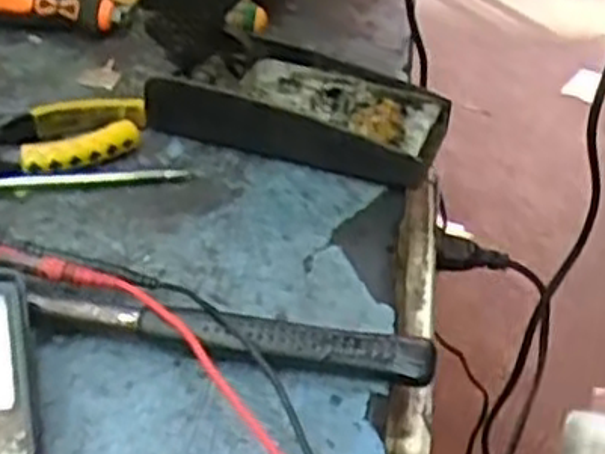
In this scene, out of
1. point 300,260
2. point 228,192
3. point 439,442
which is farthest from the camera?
point 439,442

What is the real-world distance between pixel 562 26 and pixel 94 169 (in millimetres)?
2259

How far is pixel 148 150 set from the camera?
54.1cm

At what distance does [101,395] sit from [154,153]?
176 millimetres

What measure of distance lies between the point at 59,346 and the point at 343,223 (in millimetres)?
157

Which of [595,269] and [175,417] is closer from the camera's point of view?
[175,417]

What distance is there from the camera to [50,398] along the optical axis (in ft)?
1.312

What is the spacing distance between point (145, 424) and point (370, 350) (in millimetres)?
98

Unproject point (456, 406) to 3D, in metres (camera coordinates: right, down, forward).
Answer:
(0.198, 0.231, 1.243)

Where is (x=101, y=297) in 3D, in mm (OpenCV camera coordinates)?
(-88, 31, 427)

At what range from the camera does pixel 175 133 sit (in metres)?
0.549

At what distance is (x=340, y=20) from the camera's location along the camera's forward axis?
0.672 metres

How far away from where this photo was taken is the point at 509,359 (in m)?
1.562

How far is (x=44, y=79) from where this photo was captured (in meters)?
0.602

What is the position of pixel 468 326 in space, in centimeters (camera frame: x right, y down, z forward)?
(26.1, 15.6, 152.0)

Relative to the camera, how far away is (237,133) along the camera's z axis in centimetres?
53.8

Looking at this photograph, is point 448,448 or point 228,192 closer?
point 228,192

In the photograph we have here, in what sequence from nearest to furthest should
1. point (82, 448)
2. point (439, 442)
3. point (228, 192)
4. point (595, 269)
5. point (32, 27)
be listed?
point (82, 448)
point (228, 192)
point (32, 27)
point (439, 442)
point (595, 269)

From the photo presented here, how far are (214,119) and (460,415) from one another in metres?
0.811

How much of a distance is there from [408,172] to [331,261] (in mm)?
71

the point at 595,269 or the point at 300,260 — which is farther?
the point at 595,269

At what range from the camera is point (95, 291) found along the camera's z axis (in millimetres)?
428

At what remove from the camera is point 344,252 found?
476 mm
